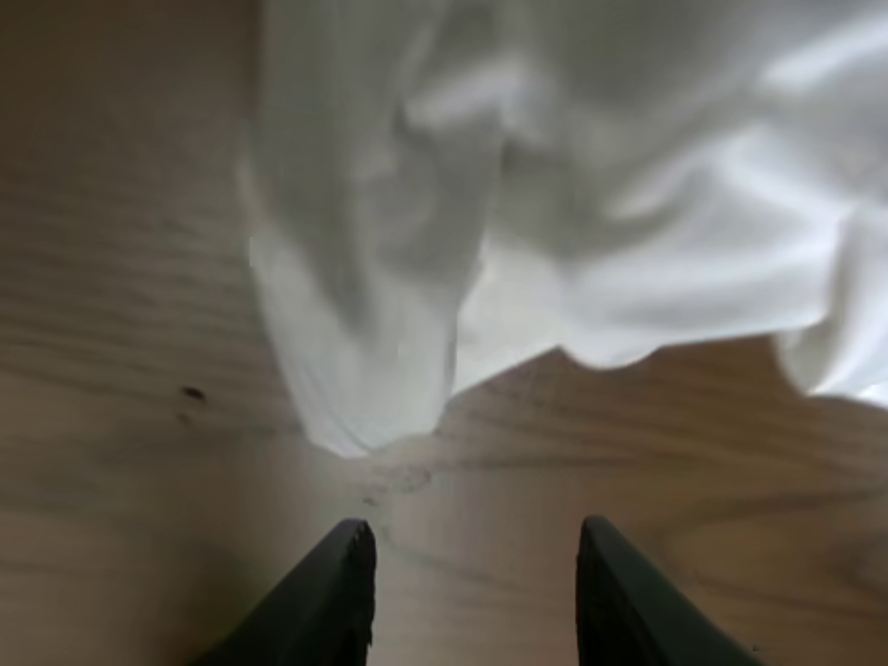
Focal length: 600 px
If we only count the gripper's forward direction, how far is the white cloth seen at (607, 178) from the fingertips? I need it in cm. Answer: approximately 6.1 centimetres
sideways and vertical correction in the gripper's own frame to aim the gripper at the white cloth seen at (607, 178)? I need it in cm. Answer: 3.3 centimetres right / 4.5 centimetres up
